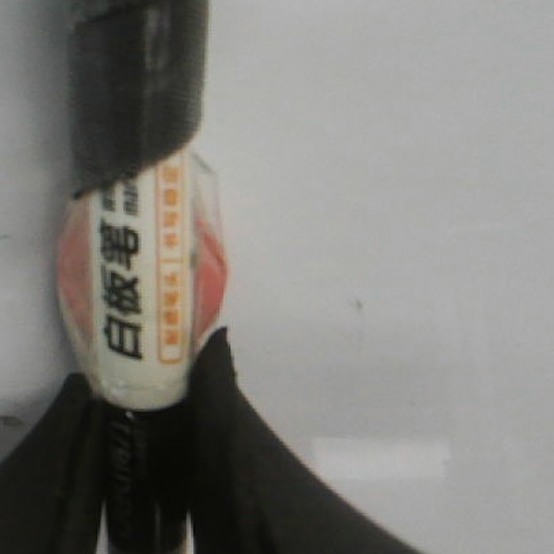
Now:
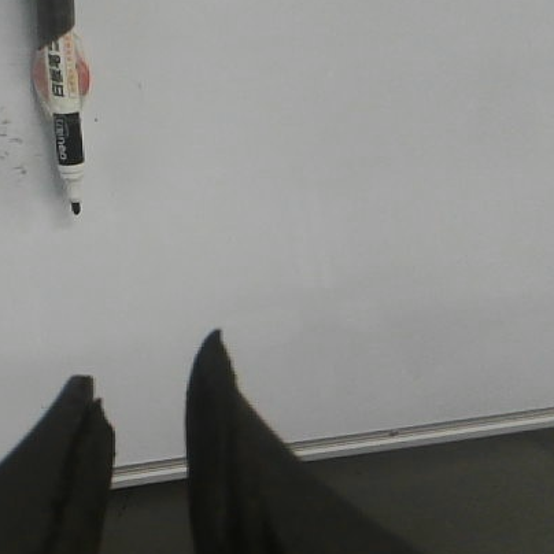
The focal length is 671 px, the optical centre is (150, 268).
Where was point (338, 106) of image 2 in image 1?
out of view
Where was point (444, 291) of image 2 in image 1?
out of view
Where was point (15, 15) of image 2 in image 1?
[21, 109]
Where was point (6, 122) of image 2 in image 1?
out of view
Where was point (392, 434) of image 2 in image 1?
out of view
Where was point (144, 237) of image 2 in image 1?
out of view
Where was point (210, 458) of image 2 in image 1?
on the gripper
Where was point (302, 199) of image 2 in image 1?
out of view
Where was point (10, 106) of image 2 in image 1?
out of view
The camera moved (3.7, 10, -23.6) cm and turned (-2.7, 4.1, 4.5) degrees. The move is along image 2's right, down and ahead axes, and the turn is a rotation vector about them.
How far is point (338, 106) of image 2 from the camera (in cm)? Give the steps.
Match in image 1: out of view, so can't triangulate
Estimated depth ≈ 39.3 cm
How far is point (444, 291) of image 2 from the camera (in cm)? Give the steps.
Match in image 1: out of view, so can't triangulate
Estimated depth ≈ 45.0 cm
